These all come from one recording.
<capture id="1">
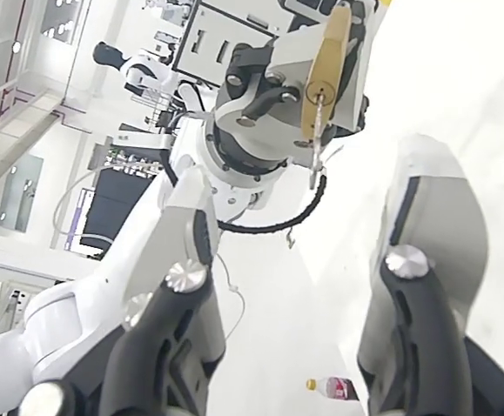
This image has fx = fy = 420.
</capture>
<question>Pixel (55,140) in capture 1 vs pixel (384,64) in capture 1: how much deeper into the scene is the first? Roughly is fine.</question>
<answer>547 centimetres.</answer>
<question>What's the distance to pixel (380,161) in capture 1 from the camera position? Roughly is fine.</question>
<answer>48 centimetres.</answer>
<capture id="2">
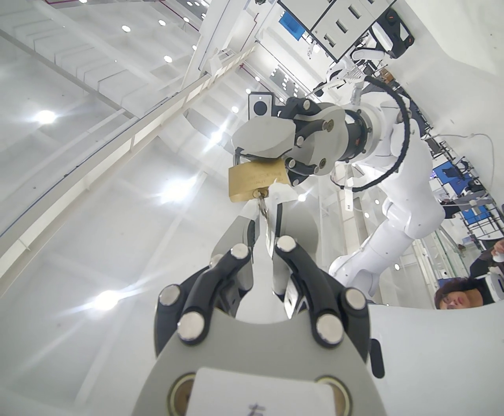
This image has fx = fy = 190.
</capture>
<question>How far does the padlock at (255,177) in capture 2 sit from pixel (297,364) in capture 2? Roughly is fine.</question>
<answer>11 centimetres.</answer>
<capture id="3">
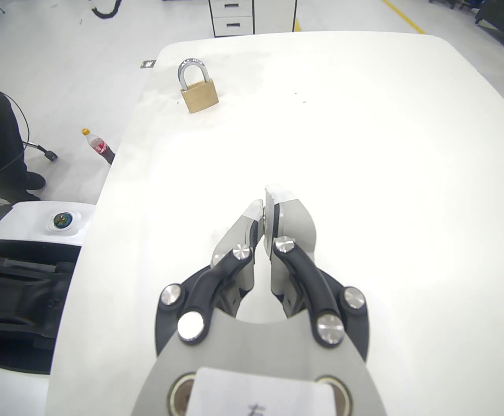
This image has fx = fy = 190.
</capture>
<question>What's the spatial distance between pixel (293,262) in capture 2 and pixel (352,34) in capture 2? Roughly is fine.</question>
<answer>244 centimetres.</answer>
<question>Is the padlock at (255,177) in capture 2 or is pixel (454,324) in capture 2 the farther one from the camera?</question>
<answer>Pixel (454,324) in capture 2.</answer>
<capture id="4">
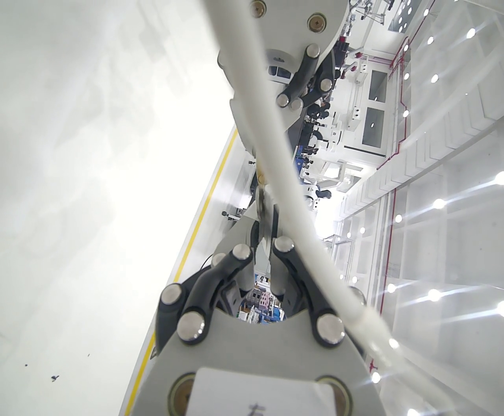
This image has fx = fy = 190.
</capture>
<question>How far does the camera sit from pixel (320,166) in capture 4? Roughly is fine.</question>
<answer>619 centimetres.</answer>
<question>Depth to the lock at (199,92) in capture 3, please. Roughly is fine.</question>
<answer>25 centimetres.</answer>
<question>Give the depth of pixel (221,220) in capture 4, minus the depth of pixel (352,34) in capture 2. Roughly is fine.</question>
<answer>98 centimetres.</answer>
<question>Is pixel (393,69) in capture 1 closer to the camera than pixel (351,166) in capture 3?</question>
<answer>Nope.</answer>
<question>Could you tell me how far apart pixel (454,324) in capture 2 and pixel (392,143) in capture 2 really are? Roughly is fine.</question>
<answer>41 centimetres.</answer>
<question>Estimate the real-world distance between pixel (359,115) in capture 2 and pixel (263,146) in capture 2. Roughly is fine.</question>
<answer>16 centimetres.</answer>
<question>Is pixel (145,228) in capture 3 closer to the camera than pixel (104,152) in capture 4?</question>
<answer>Yep.</answer>
